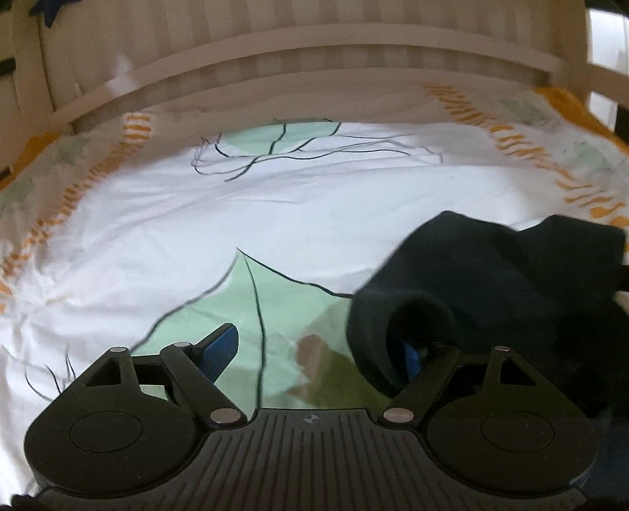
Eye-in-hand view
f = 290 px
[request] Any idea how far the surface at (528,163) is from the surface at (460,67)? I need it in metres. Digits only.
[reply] 0.545
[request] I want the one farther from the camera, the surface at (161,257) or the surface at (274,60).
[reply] surface at (274,60)
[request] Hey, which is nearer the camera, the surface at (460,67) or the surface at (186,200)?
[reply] surface at (186,200)
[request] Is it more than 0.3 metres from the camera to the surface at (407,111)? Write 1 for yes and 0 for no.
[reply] 1
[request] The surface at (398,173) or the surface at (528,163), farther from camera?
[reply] surface at (528,163)
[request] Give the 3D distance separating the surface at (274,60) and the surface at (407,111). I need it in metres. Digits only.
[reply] 0.405
